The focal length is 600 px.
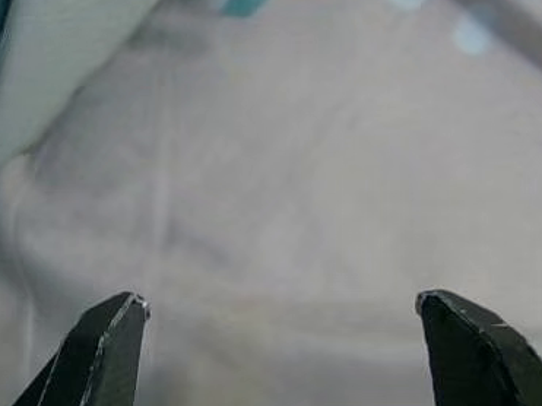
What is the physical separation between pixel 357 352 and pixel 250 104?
0.317 feet

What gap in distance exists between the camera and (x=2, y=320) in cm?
18.0

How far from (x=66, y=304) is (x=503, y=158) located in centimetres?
15.7

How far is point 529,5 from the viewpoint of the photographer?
26.4 cm

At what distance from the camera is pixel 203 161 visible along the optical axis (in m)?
0.21

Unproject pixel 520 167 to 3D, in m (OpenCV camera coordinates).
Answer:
(0.088, -0.012, 0.217)

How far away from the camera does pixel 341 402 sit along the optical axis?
168 mm

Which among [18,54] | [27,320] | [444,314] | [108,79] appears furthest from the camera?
[18,54]

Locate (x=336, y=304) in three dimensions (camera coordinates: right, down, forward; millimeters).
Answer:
(20, 31, 182)

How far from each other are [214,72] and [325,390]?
12.4 centimetres

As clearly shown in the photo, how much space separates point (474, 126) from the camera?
0.734ft

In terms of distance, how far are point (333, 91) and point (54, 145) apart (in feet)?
0.34

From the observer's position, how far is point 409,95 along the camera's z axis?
22.7 centimetres

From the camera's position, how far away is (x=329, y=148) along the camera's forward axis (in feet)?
0.69

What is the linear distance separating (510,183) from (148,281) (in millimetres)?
129

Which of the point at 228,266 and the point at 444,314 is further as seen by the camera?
the point at 228,266

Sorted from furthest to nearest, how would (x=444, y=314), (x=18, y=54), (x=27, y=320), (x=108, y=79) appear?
(x=18, y=54) → (x=108, y=79) → (x=27, y=320) → (x=444, y=314)

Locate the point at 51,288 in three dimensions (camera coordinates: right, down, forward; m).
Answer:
(-0.069, 0.027, 0.185)

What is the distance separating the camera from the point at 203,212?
19.6 centimetres

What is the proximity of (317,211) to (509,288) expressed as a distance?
0.07 m

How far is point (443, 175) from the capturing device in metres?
0.21

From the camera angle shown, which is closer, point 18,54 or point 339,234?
point 339,234
